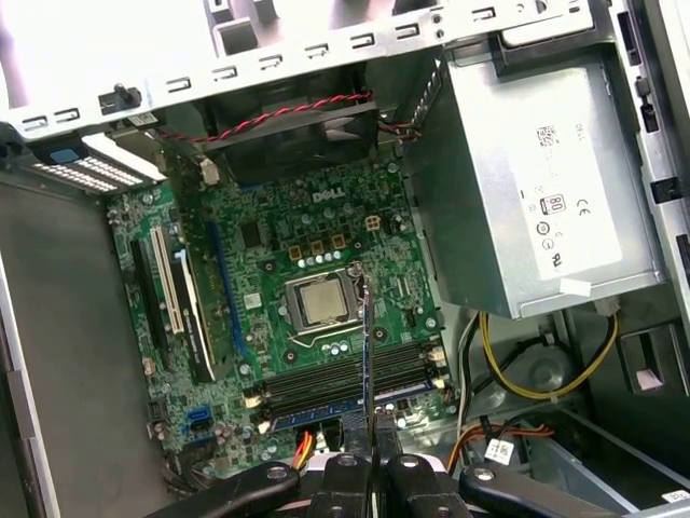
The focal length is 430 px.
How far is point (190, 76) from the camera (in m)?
0.20
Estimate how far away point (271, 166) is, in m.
0.27
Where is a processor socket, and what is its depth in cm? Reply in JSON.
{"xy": [321, 301], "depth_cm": 34.6}
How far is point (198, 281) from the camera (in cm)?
28.6
